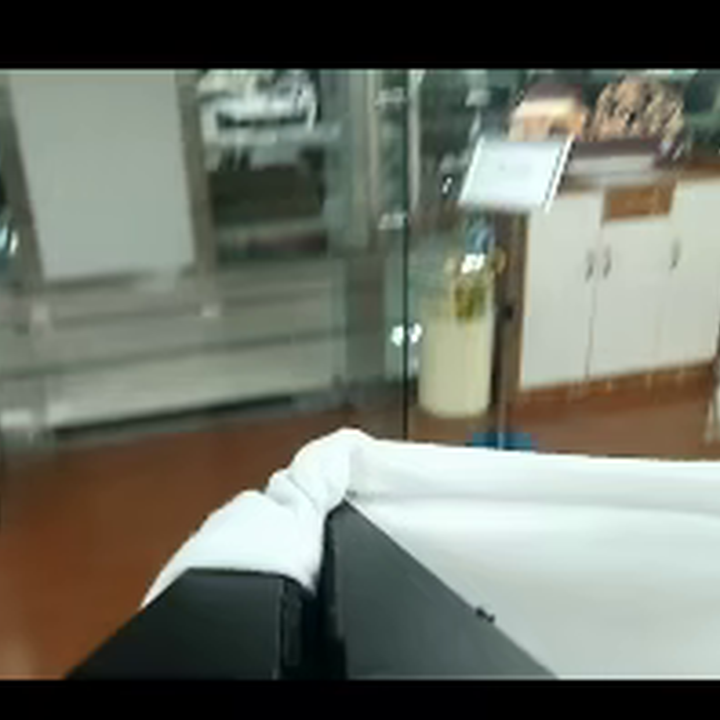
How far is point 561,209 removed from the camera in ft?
8.650

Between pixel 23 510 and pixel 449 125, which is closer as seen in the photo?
pixel 23 510

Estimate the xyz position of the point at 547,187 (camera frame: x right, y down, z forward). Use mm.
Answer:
(359, -332, 1710)

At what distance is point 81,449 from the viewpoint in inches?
98.23

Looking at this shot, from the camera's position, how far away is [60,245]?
2485mm

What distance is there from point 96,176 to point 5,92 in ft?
1.030

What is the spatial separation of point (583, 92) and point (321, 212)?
0.887 metres

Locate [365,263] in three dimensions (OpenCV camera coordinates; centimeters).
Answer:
(1.7, -30.3, 276.7)

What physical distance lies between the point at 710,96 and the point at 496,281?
987 millimetres

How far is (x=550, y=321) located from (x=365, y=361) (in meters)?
0.603

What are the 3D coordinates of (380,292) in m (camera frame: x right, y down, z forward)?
(0.063, -0.214, 2.802)

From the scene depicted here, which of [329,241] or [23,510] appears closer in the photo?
[23,510]

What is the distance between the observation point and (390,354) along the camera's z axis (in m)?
2.877

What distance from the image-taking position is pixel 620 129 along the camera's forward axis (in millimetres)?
2835

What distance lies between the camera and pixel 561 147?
5.663 ft

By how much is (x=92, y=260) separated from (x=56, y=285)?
12.9 centimetres

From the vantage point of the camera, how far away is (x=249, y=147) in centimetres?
259.9

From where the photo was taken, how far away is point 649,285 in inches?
112.09

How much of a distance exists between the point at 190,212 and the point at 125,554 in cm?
107.0

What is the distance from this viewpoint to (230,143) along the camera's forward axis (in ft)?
8.451
